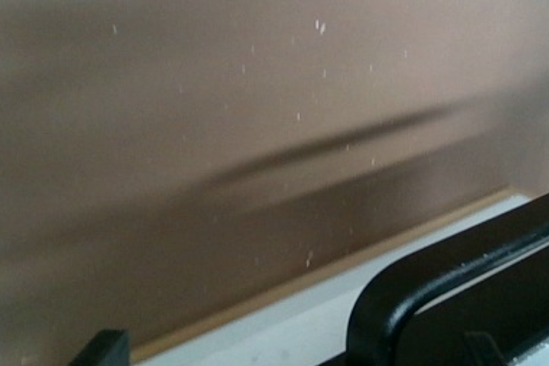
Is the handle at pixel (x=443, y=267) within a radius of 0.07 m around the gripper fingertips? Return JSON.
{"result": true}
